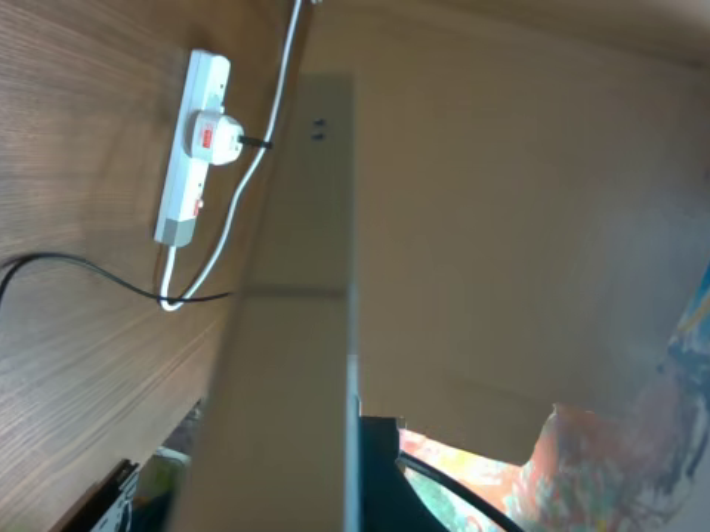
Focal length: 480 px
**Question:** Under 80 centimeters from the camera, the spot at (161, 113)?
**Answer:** yes

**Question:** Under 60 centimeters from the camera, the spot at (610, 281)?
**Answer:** no

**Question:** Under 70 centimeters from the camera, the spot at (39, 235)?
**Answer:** yes

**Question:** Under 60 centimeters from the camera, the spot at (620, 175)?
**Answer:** no

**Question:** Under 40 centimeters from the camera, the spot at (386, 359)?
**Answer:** no

